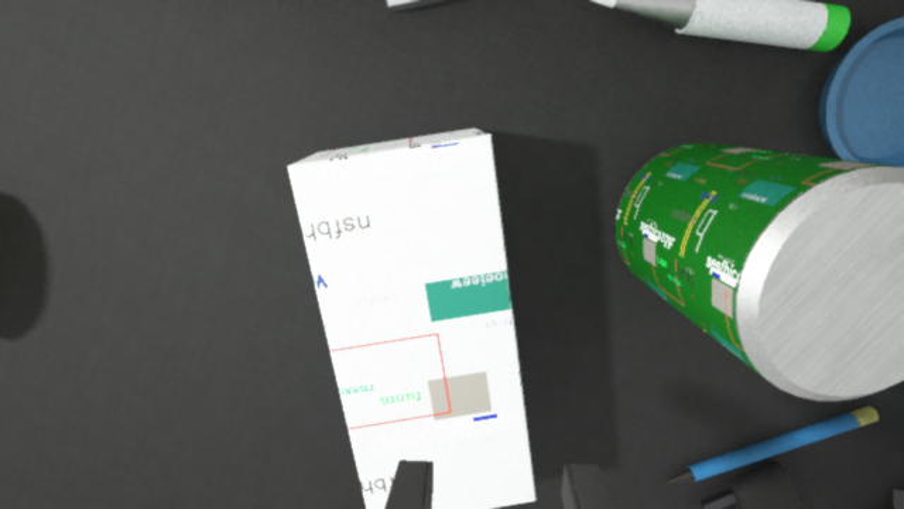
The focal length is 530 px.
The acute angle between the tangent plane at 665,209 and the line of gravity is 0 degrees.
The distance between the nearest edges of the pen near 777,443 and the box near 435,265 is 0.094m.
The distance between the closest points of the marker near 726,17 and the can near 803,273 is 0.044m.
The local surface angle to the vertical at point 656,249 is 0 degrees.
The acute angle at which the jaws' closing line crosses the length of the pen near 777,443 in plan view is 20 degrees.
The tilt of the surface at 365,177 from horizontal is 0 degrees.
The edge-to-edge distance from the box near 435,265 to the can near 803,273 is 0.061m.
